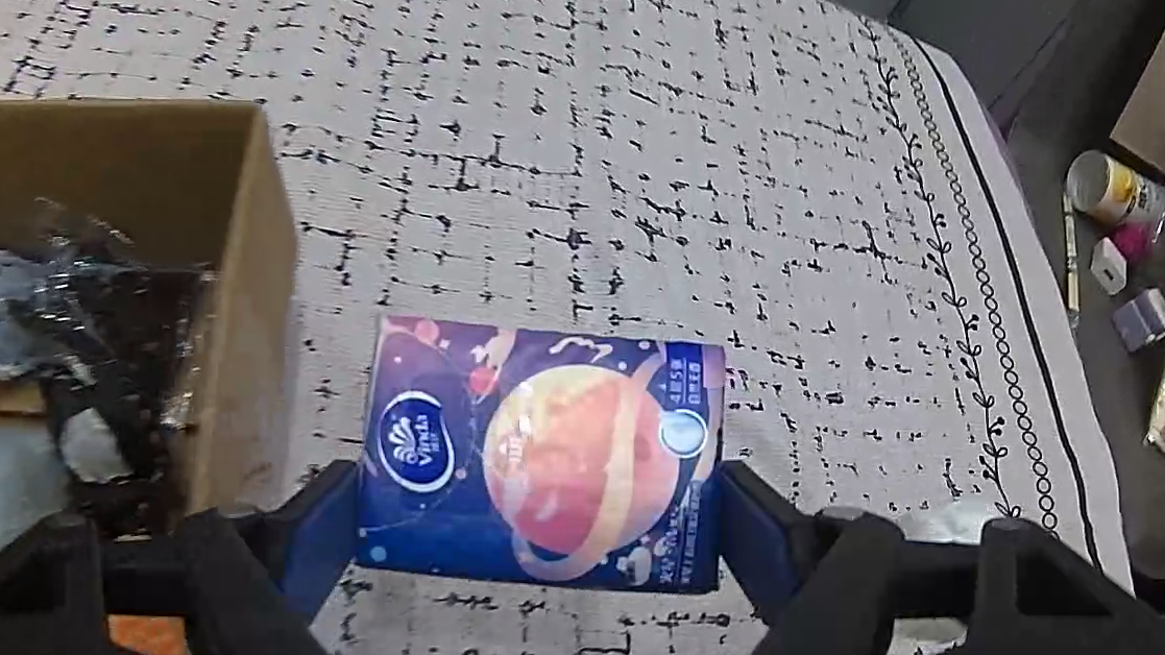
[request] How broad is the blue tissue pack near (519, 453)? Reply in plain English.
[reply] In reality, the blue tissue pack near (519, 453) is 6.6 cm wide.
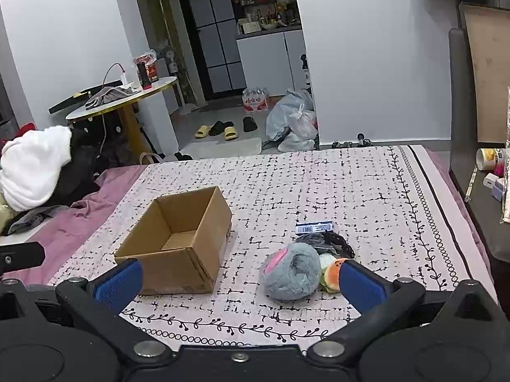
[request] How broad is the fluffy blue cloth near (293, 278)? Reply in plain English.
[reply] In reality, the fluffy blue cloth near (293, 278) is 9.3 cm wide.
